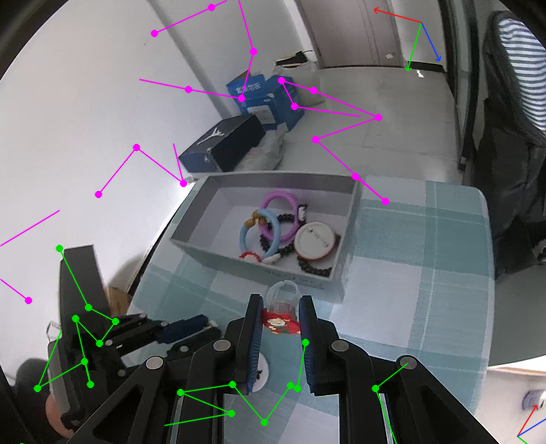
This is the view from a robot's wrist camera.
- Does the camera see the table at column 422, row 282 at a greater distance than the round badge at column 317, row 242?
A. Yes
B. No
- B
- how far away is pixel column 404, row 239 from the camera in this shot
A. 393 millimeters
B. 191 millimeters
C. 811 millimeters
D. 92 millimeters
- B
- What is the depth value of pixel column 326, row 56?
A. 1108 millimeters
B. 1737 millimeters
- B
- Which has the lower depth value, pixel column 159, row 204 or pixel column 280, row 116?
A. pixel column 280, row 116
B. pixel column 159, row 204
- B
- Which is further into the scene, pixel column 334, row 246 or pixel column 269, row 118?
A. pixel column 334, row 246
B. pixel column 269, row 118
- B
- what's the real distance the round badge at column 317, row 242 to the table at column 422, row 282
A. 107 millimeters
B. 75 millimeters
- A
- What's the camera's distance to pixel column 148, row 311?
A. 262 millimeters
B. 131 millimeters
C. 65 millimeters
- A
